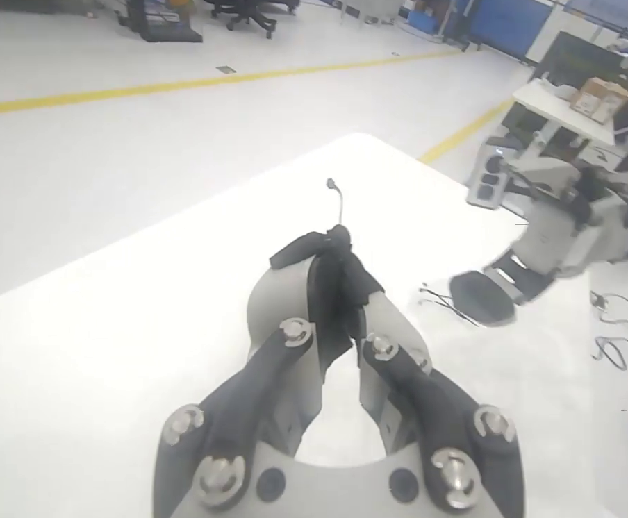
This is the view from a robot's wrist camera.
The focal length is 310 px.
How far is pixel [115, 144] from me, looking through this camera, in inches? 64 inches
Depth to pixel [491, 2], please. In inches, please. 180 inches
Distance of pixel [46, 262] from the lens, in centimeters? 113 centimeters
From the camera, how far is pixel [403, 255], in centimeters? 49 centimeters
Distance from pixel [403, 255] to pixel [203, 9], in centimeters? 391 centimeters
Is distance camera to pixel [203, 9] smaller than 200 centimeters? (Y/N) N
